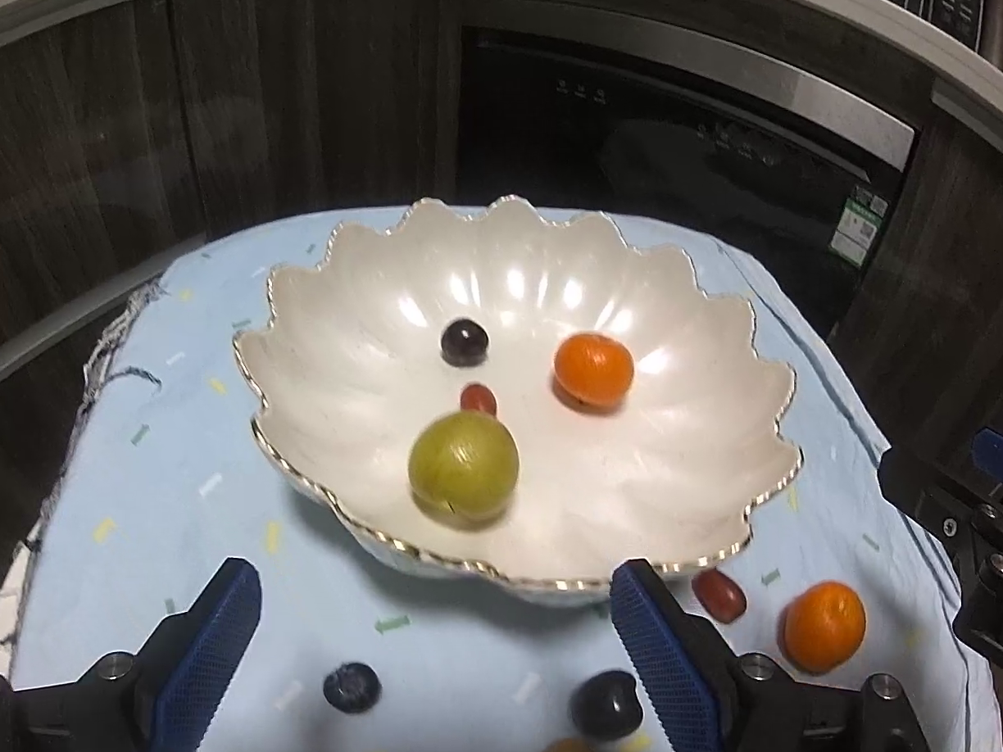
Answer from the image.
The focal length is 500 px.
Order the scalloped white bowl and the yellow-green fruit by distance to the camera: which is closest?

the yellow-green fruit

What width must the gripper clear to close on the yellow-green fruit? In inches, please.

1.8 inches

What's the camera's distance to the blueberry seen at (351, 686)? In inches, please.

6.8 inches

